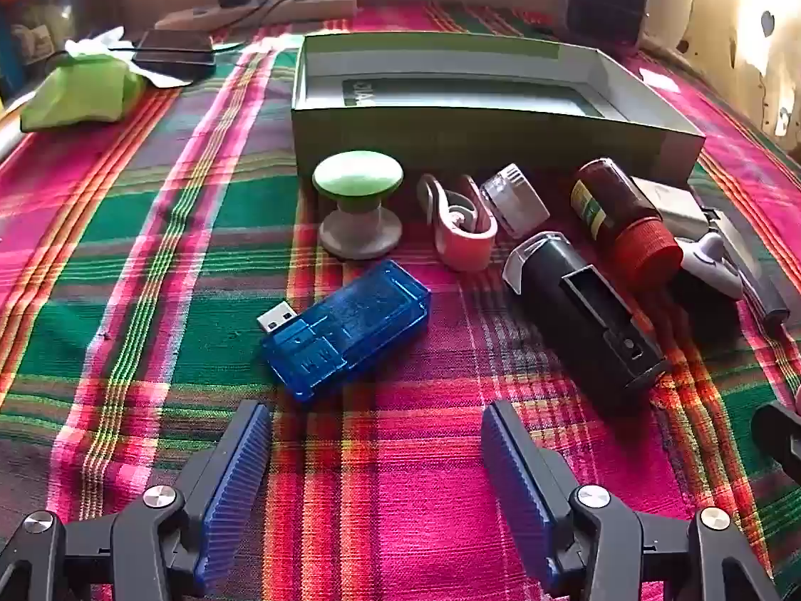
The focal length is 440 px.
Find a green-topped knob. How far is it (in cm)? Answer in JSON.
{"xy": [361, 229], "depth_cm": 17.1}
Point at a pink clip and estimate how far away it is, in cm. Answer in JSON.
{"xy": [464, 226], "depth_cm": 16.9}
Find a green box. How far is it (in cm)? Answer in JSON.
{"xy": [385, 90], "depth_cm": 28.2}
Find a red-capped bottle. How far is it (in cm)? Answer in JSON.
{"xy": [626, 226], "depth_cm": 15.2}
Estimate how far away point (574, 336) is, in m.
0.131
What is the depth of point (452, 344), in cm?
14.5
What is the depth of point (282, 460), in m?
0.119
